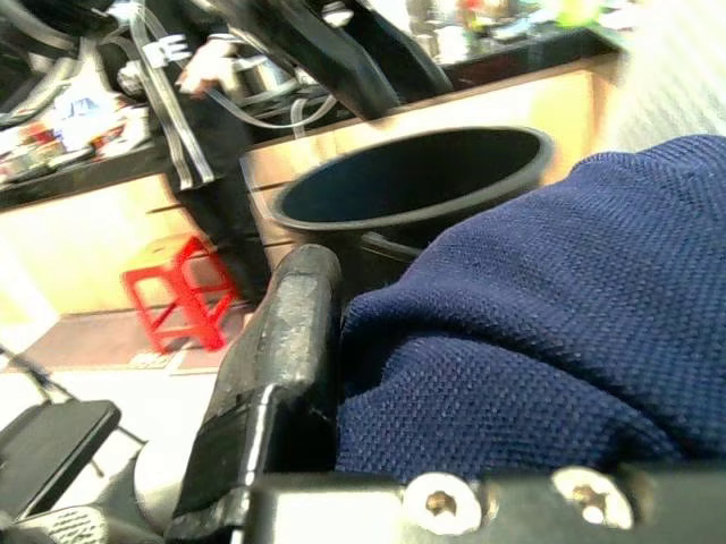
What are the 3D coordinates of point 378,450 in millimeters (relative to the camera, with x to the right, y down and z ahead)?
(2, 24, 60)

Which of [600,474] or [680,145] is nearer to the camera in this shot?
[600,474]

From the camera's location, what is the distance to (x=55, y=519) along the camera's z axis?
28.3cm

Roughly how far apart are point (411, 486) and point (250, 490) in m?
0.021

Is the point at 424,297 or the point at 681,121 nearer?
the point at 424,297

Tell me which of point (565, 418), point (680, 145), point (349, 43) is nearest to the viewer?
point (565, 418)

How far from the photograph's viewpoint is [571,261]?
0.212 ft

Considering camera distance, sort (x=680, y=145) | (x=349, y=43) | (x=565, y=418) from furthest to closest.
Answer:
(x=349, y=43) → (x=680, y=145) → (x=565, y=418)

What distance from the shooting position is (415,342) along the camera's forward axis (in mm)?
66

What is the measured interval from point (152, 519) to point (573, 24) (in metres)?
1.259

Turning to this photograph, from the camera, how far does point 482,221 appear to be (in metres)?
0.081

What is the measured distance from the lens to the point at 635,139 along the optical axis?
0.266m

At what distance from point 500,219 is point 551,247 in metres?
0.014

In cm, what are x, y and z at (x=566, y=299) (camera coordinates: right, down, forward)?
(2.7, 0.4, 6.1)

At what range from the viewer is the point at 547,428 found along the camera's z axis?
55 millimetres

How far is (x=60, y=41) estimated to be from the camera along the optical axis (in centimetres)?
27.5

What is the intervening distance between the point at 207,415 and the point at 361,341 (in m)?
0.026

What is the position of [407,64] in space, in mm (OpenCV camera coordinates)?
(22, -100, 224)

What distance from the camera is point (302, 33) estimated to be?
18.5cm

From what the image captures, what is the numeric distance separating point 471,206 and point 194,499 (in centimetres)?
29.3

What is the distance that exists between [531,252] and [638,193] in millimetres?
22

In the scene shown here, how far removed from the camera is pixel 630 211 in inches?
2.72

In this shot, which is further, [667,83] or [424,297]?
[667,83]
